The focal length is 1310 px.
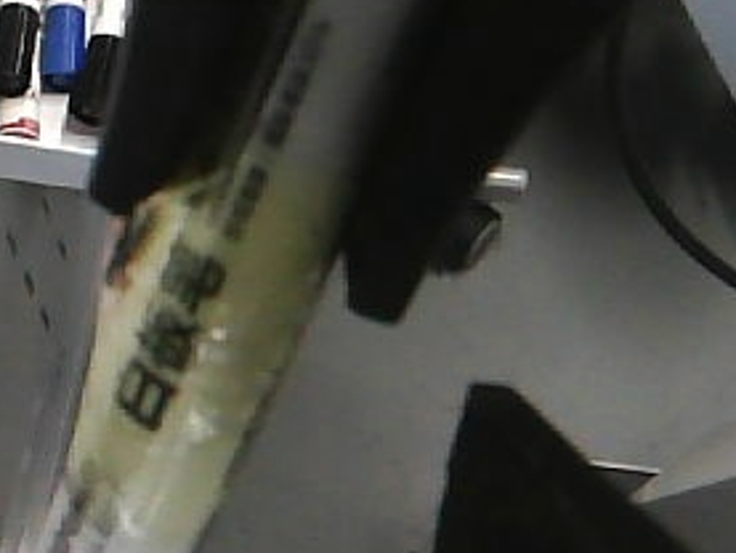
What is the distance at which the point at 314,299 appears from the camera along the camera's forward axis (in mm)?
117

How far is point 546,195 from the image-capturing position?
4.172 feet

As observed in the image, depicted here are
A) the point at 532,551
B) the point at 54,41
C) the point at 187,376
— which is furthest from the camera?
the point at 54,41

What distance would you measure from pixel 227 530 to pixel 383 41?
104.4 centimetres

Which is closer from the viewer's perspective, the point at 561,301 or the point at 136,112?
the point at 136,112

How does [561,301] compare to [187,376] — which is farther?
[561,301]

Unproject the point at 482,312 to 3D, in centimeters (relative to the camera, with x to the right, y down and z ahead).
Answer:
(10.1, 3.0, 121.7)

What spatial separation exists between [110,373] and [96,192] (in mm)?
21

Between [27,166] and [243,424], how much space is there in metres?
0.332

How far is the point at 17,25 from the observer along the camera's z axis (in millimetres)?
447

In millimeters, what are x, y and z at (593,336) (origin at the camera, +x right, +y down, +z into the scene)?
(197, 50, 1221)

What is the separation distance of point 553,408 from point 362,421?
0.543 ft

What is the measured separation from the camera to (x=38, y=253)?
0.625m

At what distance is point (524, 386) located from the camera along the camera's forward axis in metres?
1.194

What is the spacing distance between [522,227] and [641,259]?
0.357 feet

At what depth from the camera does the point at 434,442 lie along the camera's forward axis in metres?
1.162

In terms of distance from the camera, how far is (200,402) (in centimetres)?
12.0

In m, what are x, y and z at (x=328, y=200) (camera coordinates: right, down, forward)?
(-0.003, -0.006, 0.109)

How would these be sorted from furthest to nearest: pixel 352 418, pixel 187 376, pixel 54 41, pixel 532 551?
pixel 352 418 → pixel 54 41 → pixel 187 376 → pixel 532 551

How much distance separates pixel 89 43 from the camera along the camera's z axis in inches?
17.89

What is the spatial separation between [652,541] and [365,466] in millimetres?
1062

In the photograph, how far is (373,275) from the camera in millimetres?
111

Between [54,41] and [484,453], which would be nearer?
[484,453]
